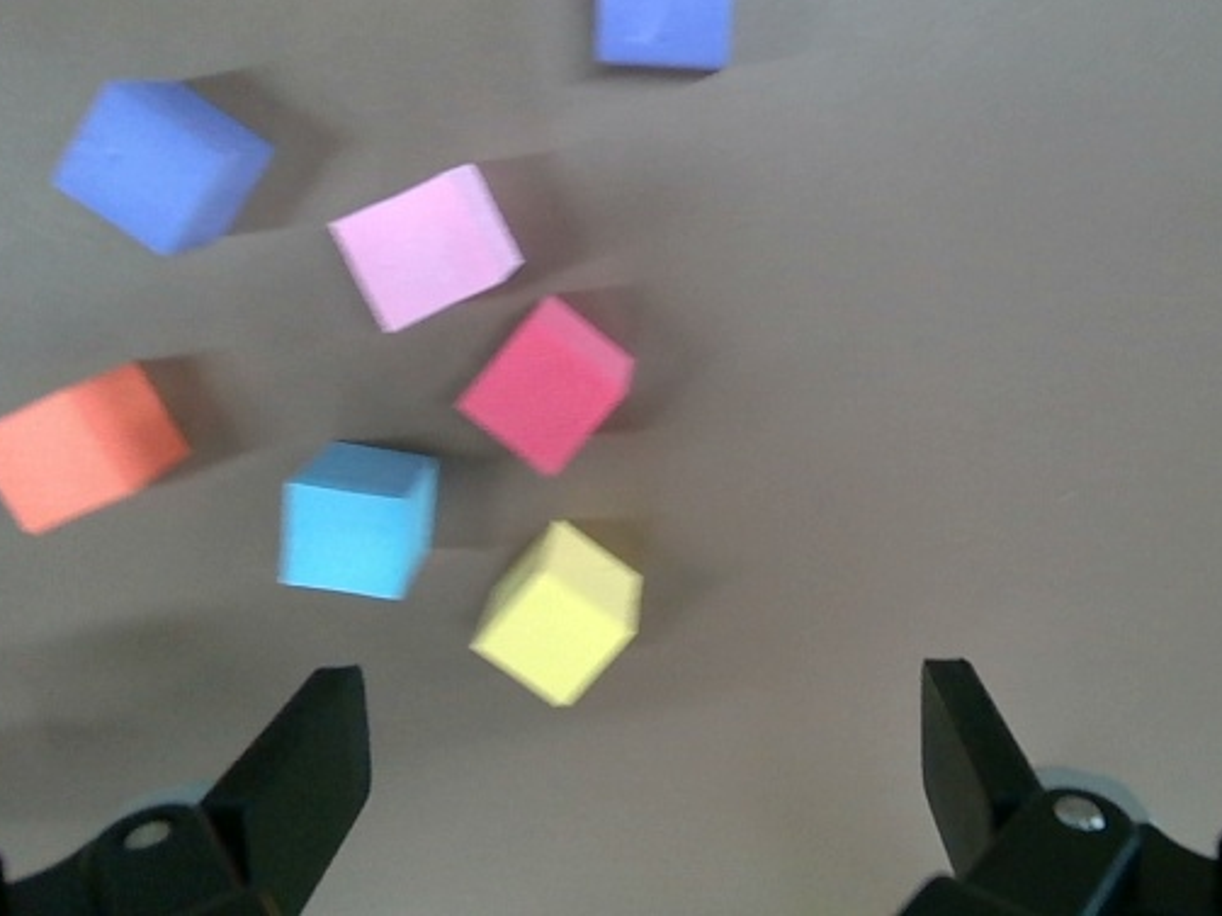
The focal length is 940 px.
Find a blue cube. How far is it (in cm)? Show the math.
Pixel: (171, 168)
Edges: (121, 227), (203, 101)
Size in the image = sqrt((203 - 121)**2 + (227 - 101)**2) = 150 px
True size ~ 7.7 cm
Depth = focal length * true size / size in the image = 940 * 7.7 / 150 = 48.3 cm
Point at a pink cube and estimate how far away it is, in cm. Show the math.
Pixel: (559, 375)
Edges: (505, 444), (596, 330)
Size in the image = sqrt((596 - 505)**2 + (444 - 330)**2) = 146 px
True size ~ 7.6 cm
Depth = focal length * true size / size in the image = 940 * 7.6 / 146 = 48.9 cm
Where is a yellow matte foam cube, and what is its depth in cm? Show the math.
Pixel: (559, 618)
Edges: (516, 678), (607, 552)
Size in the image = sqrt((607 - 516)**2 + (678 - 552)**2) = 155 px
True size ~ 8.4 cm
Depth = focal length * true size / size in the image = 940 * 8.4 / 155 = 50.9 cm
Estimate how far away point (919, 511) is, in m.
0.55
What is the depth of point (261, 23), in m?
0.48
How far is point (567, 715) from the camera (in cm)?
58.8
